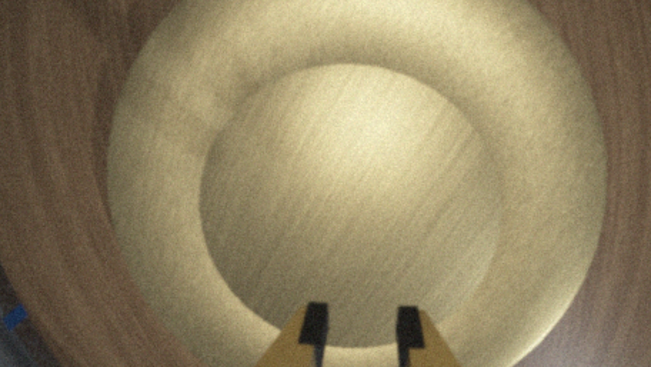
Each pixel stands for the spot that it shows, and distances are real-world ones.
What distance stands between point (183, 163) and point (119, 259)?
3.65 inches

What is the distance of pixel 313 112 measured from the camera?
0.117 metres

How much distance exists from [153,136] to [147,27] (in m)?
0.055

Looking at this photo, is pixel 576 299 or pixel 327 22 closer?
pixel 327 22

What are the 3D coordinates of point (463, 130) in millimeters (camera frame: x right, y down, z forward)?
(53, -21, 109)

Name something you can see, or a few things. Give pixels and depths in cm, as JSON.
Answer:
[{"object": "plate", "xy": [357, 164], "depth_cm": 12.0}]

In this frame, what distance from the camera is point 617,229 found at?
0.110 metres

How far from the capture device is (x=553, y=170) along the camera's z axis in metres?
0.100

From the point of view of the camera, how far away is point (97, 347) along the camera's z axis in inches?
7.90

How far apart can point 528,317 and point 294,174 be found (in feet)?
0.432

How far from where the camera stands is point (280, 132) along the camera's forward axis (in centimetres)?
12.1

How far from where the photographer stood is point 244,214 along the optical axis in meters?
0.133

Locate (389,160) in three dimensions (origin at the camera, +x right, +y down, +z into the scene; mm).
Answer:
(24, -9, 117)

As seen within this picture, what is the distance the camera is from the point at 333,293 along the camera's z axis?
13.7cm

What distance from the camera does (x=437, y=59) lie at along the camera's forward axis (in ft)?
0.330

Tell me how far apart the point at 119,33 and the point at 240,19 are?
79 mm
